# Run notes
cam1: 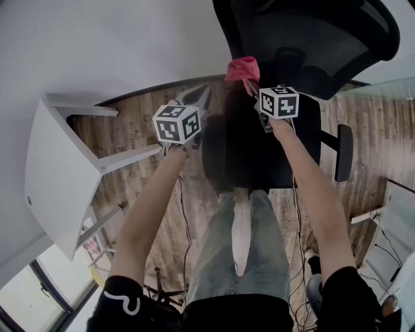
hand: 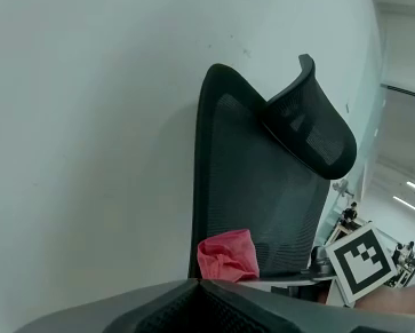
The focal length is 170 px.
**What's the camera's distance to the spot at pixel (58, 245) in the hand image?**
approx. 20.8 cm

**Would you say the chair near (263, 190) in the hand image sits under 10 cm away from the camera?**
no

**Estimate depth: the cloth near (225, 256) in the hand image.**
approx. 20.2 cm

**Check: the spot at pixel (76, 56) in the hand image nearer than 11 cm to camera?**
no

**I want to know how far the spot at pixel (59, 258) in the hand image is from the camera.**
approx. 20.9 cm

